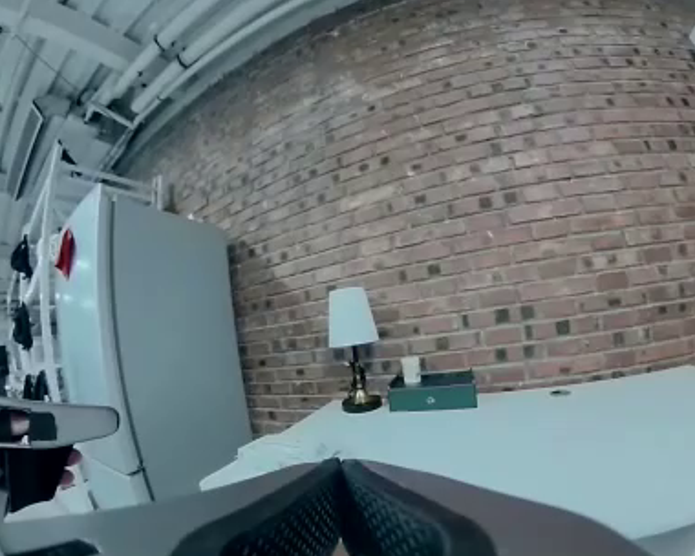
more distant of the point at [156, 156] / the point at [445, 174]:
The point at [156, 156].
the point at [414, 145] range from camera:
0.979m.
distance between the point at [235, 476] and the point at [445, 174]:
1.066m.
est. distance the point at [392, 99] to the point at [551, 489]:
1.273m.
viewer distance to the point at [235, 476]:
0.454m.
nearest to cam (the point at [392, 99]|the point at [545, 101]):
The point at [545, 101].
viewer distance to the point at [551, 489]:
0.285m.
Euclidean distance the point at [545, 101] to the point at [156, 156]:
2.231m.
